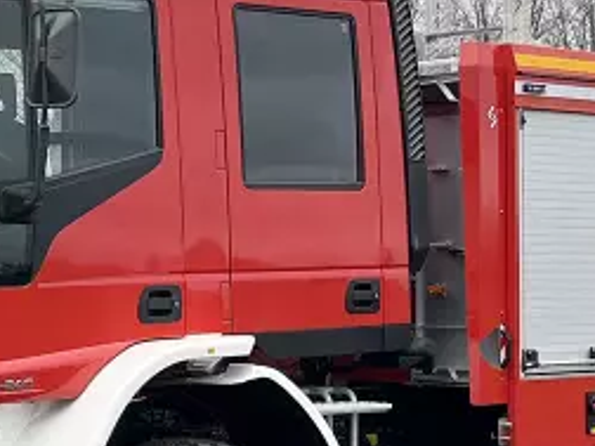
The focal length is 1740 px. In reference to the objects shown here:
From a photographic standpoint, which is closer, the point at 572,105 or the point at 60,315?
the point at 60,315

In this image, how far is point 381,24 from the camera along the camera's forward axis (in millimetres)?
7191

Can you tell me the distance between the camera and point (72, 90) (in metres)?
5.75

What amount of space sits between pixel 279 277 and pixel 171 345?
2.14 feet

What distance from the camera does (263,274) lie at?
6.67 m

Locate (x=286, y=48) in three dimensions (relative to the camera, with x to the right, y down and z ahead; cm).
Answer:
(-4, -69, 690)

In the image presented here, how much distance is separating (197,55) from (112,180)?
2.12ft

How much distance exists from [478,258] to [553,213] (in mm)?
474

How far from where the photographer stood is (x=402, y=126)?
23.6ft

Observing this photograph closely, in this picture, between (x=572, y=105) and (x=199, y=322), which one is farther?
(x=572, y=105)

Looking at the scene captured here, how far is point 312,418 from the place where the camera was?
663 cm

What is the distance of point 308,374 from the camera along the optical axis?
720 centimetres

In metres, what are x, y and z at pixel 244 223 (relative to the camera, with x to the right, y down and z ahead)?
(-0.20, 0.00, 6.62)

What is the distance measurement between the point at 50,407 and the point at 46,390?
0.36 feet

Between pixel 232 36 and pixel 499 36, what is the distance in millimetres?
1783

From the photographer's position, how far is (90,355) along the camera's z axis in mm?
6093

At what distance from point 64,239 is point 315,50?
146 cm

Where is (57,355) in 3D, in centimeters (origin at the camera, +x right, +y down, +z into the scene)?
(-83, 46, 602)

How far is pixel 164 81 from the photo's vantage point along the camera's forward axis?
642cm

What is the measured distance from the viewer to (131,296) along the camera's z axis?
6.25 m

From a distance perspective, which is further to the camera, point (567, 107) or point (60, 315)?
point (567, 107)
